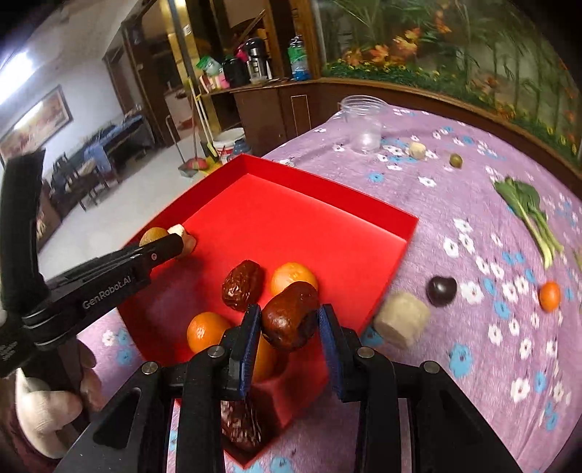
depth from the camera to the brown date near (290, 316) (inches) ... 4
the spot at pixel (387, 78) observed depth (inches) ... 34
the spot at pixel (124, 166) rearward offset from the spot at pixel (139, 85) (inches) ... 29
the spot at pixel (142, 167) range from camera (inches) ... 103
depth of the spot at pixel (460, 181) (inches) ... 10
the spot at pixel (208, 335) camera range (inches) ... 5
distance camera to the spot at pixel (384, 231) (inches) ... 8
